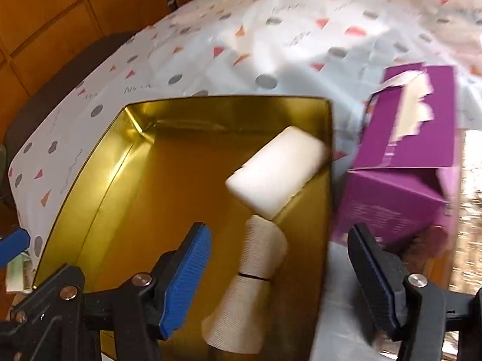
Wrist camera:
Tell which is farther away: the purple tissue box or the white foam sponge. Format: JSON

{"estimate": "white foam sponge"}

The white foam sponge: how long? (Unit: m) Format: JSON

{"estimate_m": 0.10}

Estimate how far from the lens the gold metal tin is. (Unit: m) Format: JSON

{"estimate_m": 0.26}

How wide does the white foam sponge measure? (Unit: m) Format: JSON

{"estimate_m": 0.06}

What's the straight distance from the white foam sponge @ [278, 170] over to the purple tissue box @ [406, 156]? (Unit: m) Format: JSON

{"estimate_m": 0.15}

